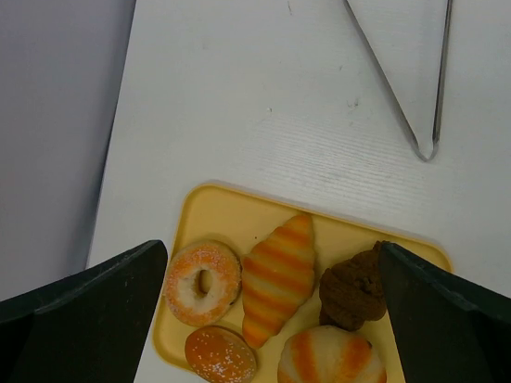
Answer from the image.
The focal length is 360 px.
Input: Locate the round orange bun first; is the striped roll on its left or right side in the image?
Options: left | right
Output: right
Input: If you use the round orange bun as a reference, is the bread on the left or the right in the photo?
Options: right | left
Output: right
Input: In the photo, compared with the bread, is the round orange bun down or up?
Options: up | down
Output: down
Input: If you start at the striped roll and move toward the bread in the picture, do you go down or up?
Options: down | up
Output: up
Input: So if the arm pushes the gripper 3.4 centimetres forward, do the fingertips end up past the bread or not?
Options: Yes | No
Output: No
